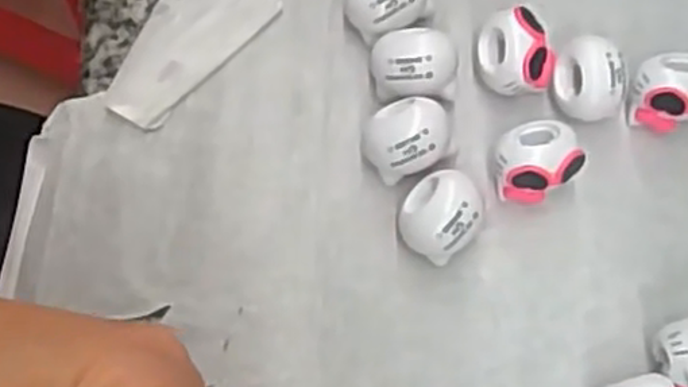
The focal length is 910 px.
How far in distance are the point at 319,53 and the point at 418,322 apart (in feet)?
0.292

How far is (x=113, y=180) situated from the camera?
26.9 centimetres

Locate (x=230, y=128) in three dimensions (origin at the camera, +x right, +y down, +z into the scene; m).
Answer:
(-0.035, -0.020, 0.274)

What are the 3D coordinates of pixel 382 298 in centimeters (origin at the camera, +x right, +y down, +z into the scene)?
(1.1, 3.0, 26.4)

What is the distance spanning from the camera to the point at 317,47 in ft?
0.936

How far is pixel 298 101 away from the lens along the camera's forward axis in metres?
0.276

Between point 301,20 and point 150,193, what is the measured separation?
7.4 cm

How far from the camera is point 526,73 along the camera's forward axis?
0.883ft

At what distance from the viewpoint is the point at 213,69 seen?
0.279m

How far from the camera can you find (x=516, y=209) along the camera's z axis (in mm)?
273

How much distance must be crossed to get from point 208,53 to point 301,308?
0.084 meters

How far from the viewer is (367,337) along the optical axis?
0.851 ft

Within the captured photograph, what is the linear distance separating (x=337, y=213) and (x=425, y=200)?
28mm

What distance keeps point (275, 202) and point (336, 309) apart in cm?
3.6

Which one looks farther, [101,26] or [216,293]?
[101,26]

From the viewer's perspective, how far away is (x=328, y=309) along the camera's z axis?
260mm

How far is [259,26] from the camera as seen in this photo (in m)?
0.283

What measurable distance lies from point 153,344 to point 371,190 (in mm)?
103

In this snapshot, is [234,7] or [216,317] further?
[234,7]

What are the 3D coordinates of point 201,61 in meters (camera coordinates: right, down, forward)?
(-0.044, -0.041, 0.277)
